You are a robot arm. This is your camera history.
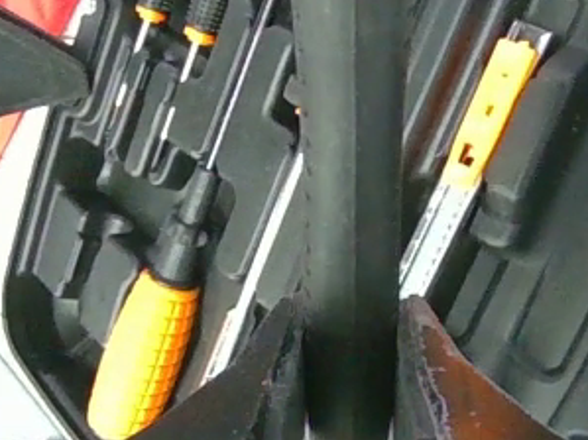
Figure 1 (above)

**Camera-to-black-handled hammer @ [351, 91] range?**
The picture puts the black-handled hammer @ [351, 91] at a depth of 9.7 cm.

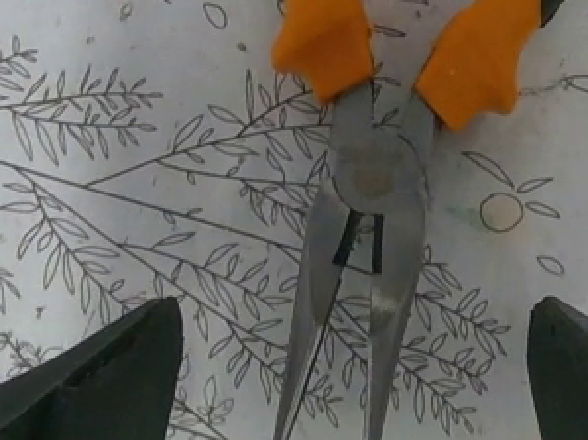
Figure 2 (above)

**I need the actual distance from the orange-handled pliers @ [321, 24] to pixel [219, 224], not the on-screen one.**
The orange-handled pliers @ [321, 24] and pixel [219, 224] are 4.7 cm apart.

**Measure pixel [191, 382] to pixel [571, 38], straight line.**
Straight-line distance, pixel [191, 382] to pixel [571, 38]: 10.3 cm.

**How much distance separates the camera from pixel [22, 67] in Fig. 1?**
The range from the camera to pixel [22, 67] in Fig. 1 is 27.7 cm.

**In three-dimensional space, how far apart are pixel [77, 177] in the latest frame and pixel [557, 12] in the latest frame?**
The straight-line distance between pixel [77, 177] in the latest frame and pixel [557, 12] in the latest frame is 10.2 cm.

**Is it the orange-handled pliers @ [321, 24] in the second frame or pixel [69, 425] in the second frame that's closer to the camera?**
In the depth comparison of the orange-handled pliers @ [321, 24] in the second frame and pixel [69, 425] in the second frame, the closer one is pixel [69, 425] in the second frame.

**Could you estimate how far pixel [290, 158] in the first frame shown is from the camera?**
The distance between the lens and pixel [290, 158] in the first frame shown is 23.5 cm.

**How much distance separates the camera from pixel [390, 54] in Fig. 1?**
The camera depth at pixel [390, 54] in Fig. 1 is 9.5 cm.

